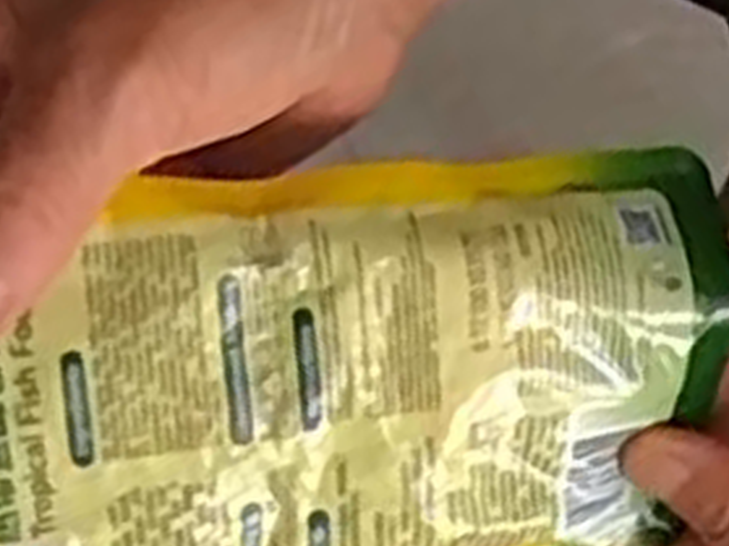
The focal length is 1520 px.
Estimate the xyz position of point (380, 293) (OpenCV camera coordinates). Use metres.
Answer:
(0.003, 0.004, 0.301)

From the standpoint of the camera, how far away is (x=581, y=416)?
32.0 centimetres

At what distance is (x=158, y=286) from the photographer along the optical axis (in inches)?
11.53

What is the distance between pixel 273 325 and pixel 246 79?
47 mm

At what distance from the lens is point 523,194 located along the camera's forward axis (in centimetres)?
31.4

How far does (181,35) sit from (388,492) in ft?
0.33

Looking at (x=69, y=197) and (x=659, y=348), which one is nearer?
(x=69, y=197)

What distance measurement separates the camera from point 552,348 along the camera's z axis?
1.020 ft

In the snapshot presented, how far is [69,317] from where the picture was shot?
0.959ft

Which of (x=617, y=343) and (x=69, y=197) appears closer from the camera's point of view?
(x=69, y=197)

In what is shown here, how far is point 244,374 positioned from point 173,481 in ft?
0.08

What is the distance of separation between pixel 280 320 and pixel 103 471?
0.04 metres

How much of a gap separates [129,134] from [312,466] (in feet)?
0.25

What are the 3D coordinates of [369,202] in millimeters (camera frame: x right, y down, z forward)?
(1, -14, 306)

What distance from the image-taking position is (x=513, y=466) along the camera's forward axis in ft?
1.05

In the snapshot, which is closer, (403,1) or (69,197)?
(69,197)

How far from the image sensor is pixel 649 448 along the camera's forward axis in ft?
1.08

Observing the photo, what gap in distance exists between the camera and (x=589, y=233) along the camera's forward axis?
312mm

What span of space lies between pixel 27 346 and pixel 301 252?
2.05 inches

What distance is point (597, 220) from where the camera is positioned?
314 mm

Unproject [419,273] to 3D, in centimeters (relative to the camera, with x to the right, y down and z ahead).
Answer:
(1.1, 0.0, 30.1)
